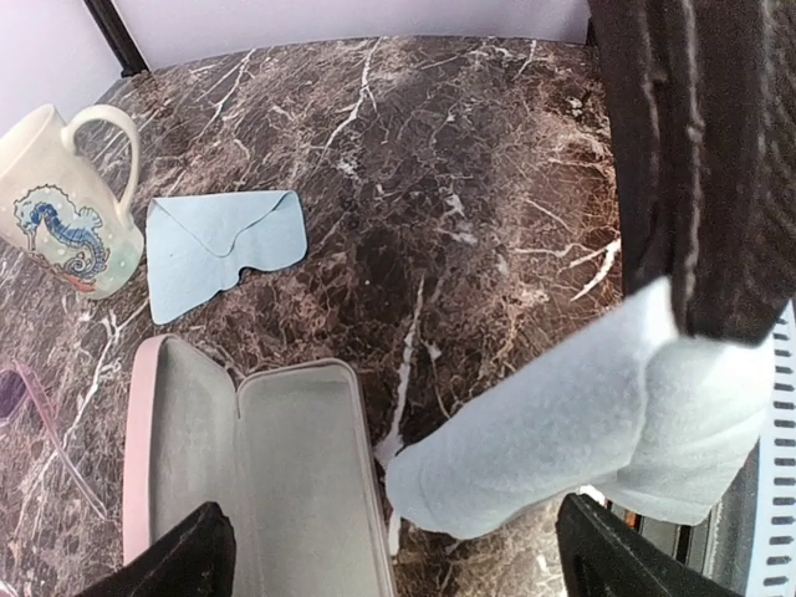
In this image, the depth of the cream mug is roughly 22.2 centimeters.
Relative to the jaws, the side-to-side position of the cream mug is 21.8 centimeters to the left.
Pointing the TCP at the cream mug means moving it in the image up.
